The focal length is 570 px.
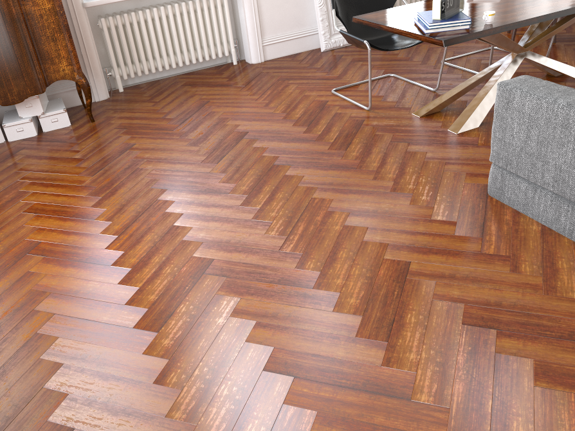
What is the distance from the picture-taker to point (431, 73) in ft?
17.0

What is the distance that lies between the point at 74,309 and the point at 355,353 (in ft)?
4.50

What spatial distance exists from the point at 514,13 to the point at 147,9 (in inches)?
136

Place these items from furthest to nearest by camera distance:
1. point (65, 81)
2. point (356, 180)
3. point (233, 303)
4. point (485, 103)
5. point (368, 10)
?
point (65, 81) > point (368, 10) > point (485, 103) > point (356, 180) > point (233, 303)

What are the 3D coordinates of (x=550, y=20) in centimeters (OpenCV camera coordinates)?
(197, -146, 433)

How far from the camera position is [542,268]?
2615 mm

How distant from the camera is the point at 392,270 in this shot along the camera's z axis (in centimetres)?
271

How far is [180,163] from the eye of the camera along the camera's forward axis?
4053mm

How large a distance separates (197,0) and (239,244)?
3575mm

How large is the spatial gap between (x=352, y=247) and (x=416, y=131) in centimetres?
152

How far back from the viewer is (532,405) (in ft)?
6.48

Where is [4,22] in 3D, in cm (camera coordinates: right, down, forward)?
(-218, -149, 435)

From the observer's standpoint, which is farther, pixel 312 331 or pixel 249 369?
pixel 312 331

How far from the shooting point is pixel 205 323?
252 cm

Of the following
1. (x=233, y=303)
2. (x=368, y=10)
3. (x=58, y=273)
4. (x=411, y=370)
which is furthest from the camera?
(x=368, y=10)

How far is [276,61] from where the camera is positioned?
6089mm

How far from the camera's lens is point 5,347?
252 centimetres

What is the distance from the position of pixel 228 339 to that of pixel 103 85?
391 cm

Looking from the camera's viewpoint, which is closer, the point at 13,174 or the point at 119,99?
the point at 13,174

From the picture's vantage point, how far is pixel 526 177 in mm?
2925

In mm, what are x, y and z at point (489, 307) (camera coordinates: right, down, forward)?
(850, 388, 2426)

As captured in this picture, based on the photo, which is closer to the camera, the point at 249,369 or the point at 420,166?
the point at 249,369

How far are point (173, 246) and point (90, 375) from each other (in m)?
0.94
